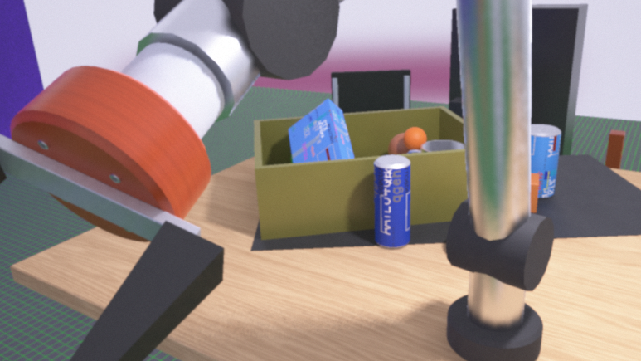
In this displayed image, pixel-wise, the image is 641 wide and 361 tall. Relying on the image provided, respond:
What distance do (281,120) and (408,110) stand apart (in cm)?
26.5

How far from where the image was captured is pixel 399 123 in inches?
43.93

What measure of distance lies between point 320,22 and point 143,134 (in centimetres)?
14.2

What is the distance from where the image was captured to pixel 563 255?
763mm

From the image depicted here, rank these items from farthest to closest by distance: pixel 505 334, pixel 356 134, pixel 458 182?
1. pixel 356 134
2. pixel 458 182
3. pixel 505 334

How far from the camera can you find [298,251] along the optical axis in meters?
0.812

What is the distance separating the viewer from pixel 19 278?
814 mm

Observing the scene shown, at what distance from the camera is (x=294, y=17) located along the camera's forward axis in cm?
29.7

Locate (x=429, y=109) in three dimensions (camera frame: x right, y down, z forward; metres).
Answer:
(0.228, -0.149, 1.113)

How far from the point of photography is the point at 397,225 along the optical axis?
2.577 feet

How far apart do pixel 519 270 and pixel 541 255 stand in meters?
0.042

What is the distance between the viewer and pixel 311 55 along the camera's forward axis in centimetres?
31.3

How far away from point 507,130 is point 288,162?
69.8 centimetres

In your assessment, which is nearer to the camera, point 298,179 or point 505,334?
point 505,334

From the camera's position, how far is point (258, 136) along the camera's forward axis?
0.975 m

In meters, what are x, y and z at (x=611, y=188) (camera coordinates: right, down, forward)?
(0.536, 0.015, 0.975)

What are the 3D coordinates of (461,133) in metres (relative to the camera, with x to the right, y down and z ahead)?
(0.267, -0.090, 1.005)

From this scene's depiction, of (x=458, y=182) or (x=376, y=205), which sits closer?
(x=376, y=205)

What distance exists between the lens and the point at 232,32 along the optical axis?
273 mm

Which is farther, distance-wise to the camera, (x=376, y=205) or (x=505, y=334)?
(x=376, y=205)

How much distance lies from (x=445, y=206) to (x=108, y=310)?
0.732 metres

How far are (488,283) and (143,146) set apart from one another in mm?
424

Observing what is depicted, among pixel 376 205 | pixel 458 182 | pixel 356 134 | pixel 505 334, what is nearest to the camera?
pixel 505 334
